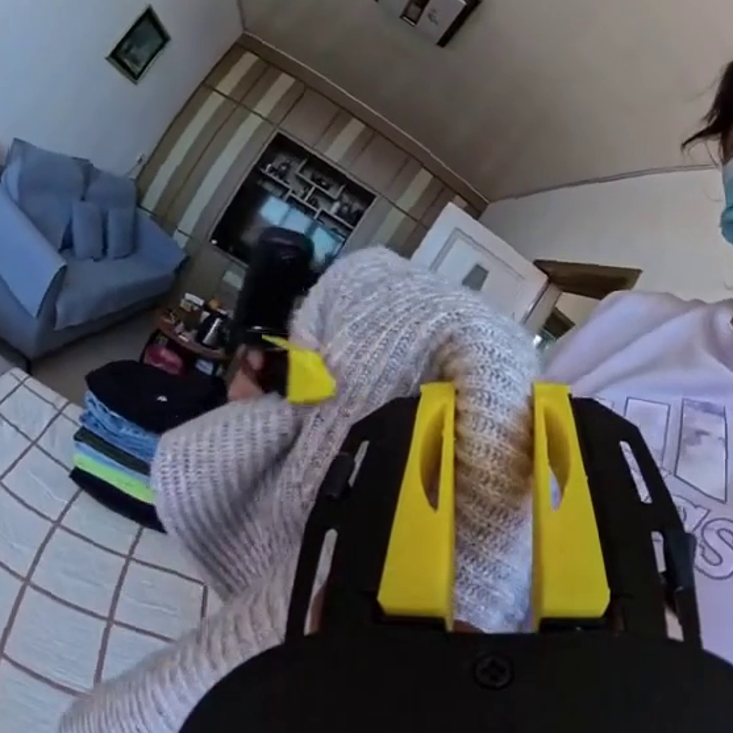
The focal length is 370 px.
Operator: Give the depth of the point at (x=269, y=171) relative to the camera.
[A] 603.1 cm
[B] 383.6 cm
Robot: [B] 383.6 cm
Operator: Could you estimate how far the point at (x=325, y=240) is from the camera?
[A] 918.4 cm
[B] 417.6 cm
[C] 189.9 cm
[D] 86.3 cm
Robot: [B] 417.6 cm
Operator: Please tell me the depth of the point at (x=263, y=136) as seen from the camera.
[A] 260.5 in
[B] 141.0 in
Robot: [B] 141.0 in
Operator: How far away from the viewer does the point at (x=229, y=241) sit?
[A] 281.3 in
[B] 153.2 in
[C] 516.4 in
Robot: [B] 153.2 in
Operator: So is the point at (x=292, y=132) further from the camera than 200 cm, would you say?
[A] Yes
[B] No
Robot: [A] Yes
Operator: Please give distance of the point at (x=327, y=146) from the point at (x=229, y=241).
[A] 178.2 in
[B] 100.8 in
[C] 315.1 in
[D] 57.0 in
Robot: [D] 57.0 in
